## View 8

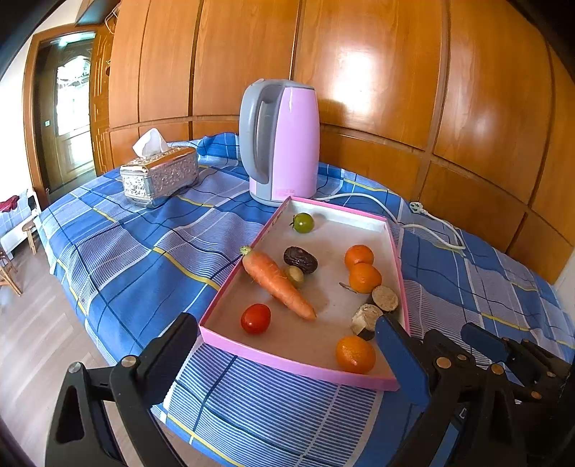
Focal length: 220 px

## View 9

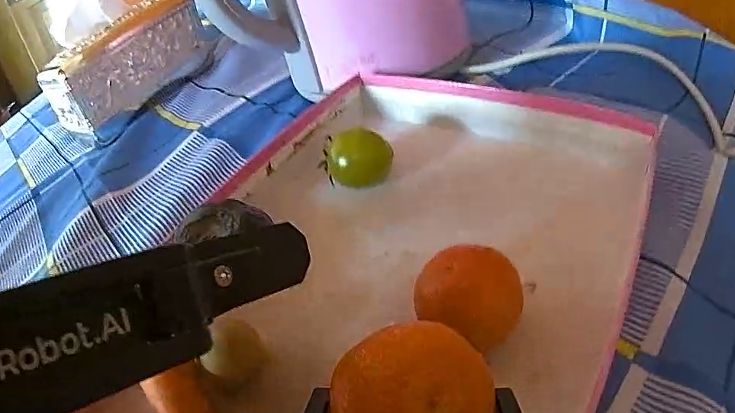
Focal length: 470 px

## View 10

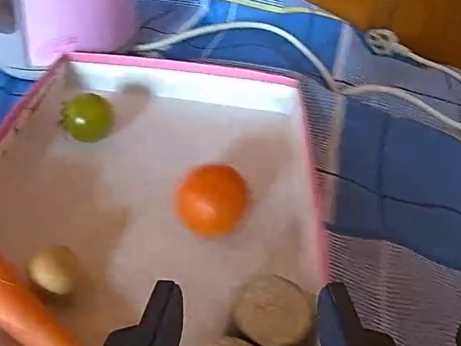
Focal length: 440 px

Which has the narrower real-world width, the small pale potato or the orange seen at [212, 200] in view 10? the small pale potato
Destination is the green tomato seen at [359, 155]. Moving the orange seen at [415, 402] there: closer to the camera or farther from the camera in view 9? farther
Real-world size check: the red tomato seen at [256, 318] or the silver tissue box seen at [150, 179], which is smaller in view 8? the red tomato
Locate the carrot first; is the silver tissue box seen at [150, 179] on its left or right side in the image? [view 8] left
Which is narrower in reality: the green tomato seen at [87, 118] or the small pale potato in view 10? the small pale potato
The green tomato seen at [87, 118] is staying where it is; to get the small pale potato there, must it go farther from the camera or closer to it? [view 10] farther
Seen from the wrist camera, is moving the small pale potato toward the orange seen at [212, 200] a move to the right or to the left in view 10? right
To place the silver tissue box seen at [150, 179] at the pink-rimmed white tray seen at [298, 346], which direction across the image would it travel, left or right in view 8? right
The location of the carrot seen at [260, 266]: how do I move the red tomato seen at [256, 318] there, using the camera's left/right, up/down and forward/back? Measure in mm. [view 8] 0 mm to the right / 43 mm up / 37 mm forward
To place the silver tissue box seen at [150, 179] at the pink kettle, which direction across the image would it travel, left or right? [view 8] right
